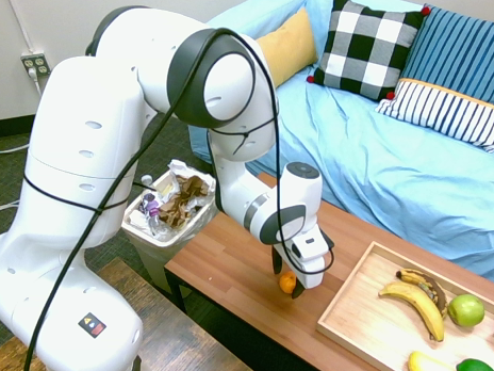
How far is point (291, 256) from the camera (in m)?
0.971
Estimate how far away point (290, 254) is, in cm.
97.3
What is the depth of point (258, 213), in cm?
80.9
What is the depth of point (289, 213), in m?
0.797
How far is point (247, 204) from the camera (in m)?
0.824
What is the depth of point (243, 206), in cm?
82.8
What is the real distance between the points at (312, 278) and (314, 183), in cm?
21.9
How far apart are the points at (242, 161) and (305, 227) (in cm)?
25.7
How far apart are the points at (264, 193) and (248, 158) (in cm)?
21.1
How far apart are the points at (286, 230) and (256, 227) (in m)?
0.060
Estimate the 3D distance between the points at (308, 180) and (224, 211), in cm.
18.0
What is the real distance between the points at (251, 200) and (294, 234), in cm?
10.4
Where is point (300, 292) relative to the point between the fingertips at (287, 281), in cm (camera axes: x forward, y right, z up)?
-4.0, 2.8, -1.8
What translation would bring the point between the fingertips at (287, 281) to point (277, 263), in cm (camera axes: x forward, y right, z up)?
0.0, -2.7, 4.5
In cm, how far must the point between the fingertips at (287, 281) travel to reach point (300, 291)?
5.5
